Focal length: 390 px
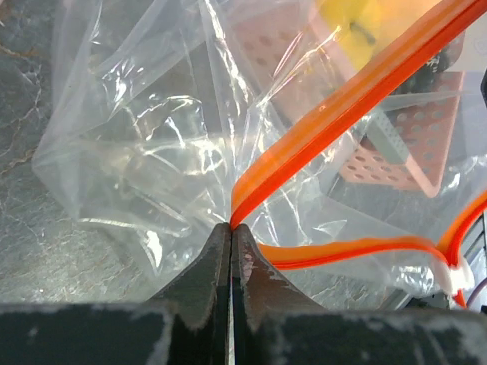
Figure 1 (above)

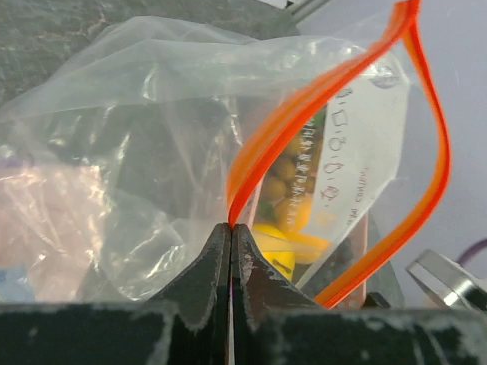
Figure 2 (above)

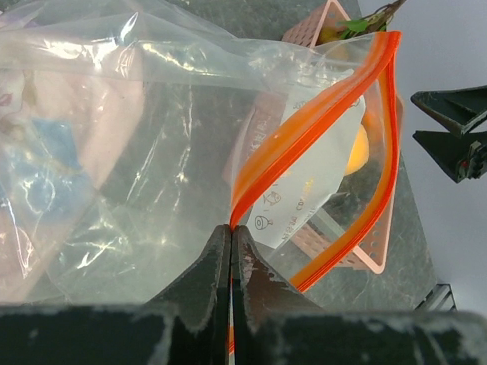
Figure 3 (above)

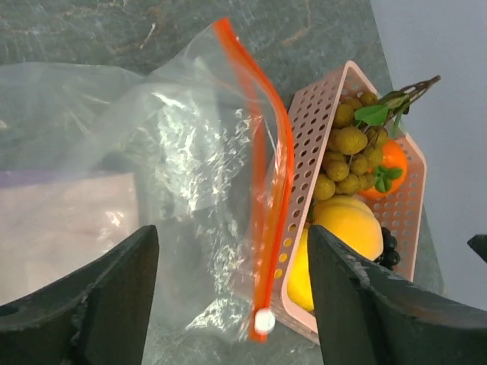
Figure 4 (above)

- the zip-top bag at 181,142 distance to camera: 34.4 cm
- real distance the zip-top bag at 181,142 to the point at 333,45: 35.2 cm
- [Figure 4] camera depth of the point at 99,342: 8.3 cm
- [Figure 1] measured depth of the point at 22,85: 18.0 cm
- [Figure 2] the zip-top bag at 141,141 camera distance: 34.1 cm
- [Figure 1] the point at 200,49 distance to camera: 24.2 cm
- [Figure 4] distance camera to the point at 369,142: 41.2 cm
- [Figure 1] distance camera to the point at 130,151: 21.5 cm
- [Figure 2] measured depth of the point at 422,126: 72.8 cm
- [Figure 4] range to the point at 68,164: 29.4 cm
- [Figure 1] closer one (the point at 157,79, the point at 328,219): the point at 157,79
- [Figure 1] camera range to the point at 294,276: 32.2 cm
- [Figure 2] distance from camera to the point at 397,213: 77.4 cm
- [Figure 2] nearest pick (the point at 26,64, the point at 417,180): the point at 26,64
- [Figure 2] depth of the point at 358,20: 77.4 cm
